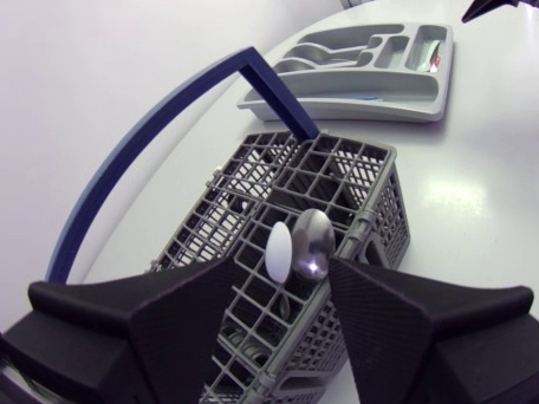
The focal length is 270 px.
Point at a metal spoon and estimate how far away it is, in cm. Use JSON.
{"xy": [311, 234], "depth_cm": 12.4}
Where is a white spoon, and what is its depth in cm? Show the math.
Pixel: (279, 251)
Edges: (276, 281), (281, 222)
Size in the image = √((281 - 276)² + (281 - 222)²) = 59 px
Actual size ≈ 3.0 cm
Depth = focal length · actual size / size in the image = 270 · 3.0 / 59 = 13.7 cm
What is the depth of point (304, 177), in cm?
18.0
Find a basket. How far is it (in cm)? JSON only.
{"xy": [257, 343], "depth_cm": 12.8}
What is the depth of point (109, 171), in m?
0.102
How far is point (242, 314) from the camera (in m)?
0.144
